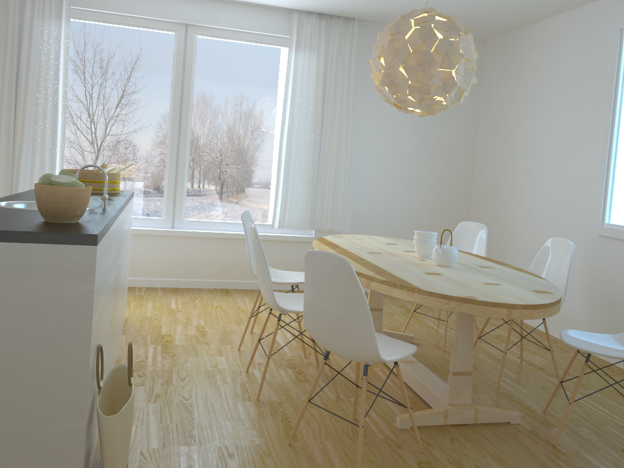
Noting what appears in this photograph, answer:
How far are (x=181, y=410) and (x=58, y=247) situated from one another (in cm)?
126

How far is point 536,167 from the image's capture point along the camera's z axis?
16.6 feet

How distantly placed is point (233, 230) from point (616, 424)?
11.8 feet

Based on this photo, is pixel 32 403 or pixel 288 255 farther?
pixel 288 255

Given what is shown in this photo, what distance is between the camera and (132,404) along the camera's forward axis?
2245 mm

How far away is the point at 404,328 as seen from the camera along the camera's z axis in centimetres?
445

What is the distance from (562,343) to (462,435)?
215 cm

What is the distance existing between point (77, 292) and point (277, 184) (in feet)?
12.0

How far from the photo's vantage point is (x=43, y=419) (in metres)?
2.02

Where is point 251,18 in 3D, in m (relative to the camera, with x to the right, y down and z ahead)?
(-0.57, -2.03, 5.30)

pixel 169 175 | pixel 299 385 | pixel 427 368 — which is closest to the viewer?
pixel 299 385

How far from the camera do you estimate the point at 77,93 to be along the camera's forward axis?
5112mm

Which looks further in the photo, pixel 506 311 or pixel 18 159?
pixel 18 159

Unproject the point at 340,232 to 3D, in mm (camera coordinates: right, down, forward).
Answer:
(285, -19, 5805)

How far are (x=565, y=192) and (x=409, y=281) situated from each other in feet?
8.37

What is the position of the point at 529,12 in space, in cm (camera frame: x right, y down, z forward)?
(187, -190, 481)

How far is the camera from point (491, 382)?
3606 mm

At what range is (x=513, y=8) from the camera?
4721mm

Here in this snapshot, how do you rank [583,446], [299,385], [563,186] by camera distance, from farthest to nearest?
[563,186], [299,385], [583,446]

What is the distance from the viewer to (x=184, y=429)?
2.69m

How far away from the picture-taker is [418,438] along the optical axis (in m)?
2.64

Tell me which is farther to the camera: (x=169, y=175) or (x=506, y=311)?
(x=169, y=175)

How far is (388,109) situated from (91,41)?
2881mm
